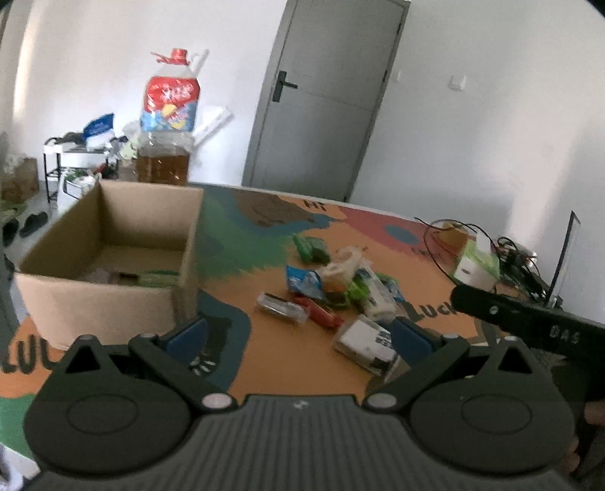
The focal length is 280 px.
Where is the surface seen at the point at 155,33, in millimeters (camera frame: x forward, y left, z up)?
(1273, 975, 1480)

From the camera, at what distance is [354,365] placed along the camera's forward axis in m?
0.291

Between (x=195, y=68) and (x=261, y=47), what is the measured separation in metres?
0.460

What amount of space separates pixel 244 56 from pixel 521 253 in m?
1.890

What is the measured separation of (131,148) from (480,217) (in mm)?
1889

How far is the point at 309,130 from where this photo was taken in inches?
75.45

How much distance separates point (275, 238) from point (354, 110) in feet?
5.850

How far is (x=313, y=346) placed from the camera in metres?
0.302

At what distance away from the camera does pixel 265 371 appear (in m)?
0.258

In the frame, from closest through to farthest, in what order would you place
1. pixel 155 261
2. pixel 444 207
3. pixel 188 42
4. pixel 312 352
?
pixel 312 352 < pixel 155 261 < pixel 444 207 < pixel 188 42

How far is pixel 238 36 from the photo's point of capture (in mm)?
1432

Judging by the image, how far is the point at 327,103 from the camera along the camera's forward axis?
1818 millimetres

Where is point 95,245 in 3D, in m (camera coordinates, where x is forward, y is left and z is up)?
(0.302, 0.272, 0.009)

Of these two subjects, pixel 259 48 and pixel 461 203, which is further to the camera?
pixel 259 48

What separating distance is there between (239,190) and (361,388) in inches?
19.78

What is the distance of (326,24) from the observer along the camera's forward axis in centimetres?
147.4

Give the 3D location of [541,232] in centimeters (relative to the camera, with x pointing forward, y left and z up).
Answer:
(69.9, -83.0, 6.7)

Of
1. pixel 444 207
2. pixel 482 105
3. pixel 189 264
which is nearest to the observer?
pixel 189 264

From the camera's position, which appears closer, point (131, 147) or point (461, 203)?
point (461, 203)

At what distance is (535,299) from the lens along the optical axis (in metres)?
0.559

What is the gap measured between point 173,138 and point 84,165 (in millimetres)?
1904

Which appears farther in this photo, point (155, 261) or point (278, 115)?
point (278, 115)

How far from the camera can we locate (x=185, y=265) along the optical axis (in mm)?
203
